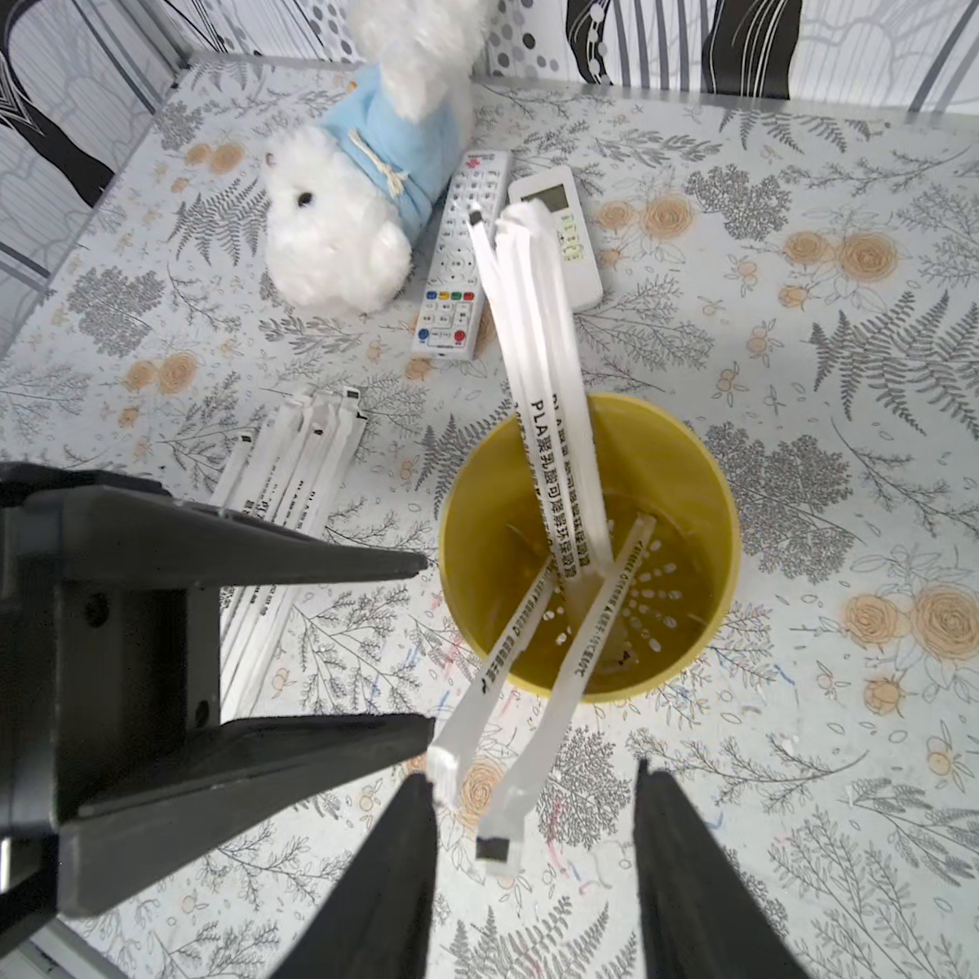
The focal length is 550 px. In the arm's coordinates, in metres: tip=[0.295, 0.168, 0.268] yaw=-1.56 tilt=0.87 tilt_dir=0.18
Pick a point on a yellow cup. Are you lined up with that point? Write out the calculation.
Yellow cup: pixel (661, 477)
Spot straight below the gripper: (624, 752)
Error right in the image ≈ 0.030 m
Error up in the image ≈ 0.114 m
Image right, in the arm's axes = (cos(yaw), sin(yaw)) = (cos(-1.56), sin(-1.56)) = (0.011, -1.000)
Image up, in the arm's axes = (-sin(yaw), cos(yaw)) = (1.000, 0.011)
Move = error right · image right + error up · image up = 0.030 · (0.011, -1.000) + 0.114 · (1.000, 0.011) = (0.114, -0.029) m
Goal = tip + move = (0.295, 0.168) + (0.114, -0.029) = (0.409, 0.139) m
Length of the move = √(0.114² + (-0.029)²) = 0.118 m
Lined up (within 0.02 m)? 0.118 ≥ 0.02, so no
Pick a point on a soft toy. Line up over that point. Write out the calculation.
Soft toy: pixel (361, 168)
Spot straight below the gripper: (624, 752)
Error right in the image ≈ -0.164 m
Error up in the image ≈ 0.361 m
Image right, in the arm's axes = (cos(yaw), sin(yaw)) = (cos(-1.56), sin(-1.56)) = (0.011, -1.000)
Image up, in the arm's axes = (-sin(yaw), cos(yaw)) = (1.000, 0.011)
Move = error right · image right + error up · image up = -0.164 · (0.011, -1.000) + 0.361 · (1.000, 0.011) = (0.359, 0.168) m
Goal = tip + move = (0.295, 0.168) + (0.359, 0.168) = (0.654, 0.336) m
Length of the move = √(0.359² + 0.168²) = 0.396 m
Lined up before the move (within 0.02 m)? 0.396 ≥ 0.02, so no
